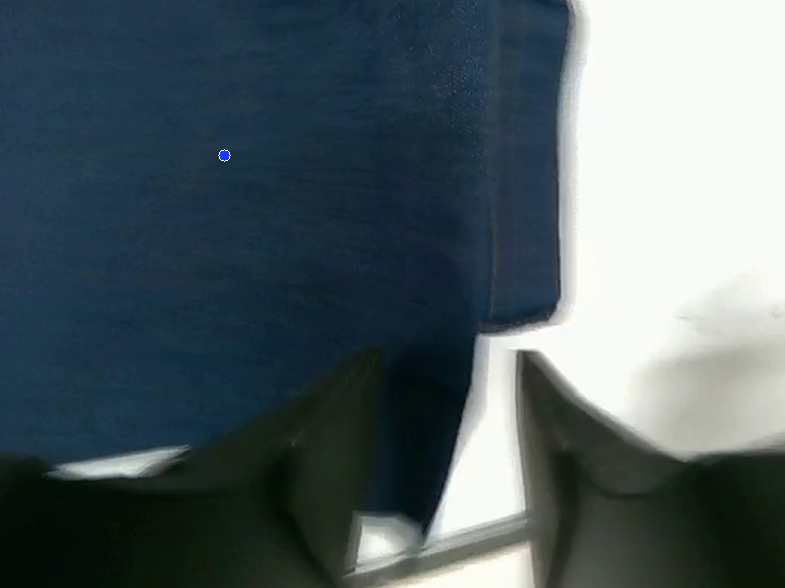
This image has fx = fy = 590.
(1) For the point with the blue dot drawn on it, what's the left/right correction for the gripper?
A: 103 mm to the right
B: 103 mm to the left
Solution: B
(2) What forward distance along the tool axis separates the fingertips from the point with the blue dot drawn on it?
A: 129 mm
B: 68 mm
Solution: A
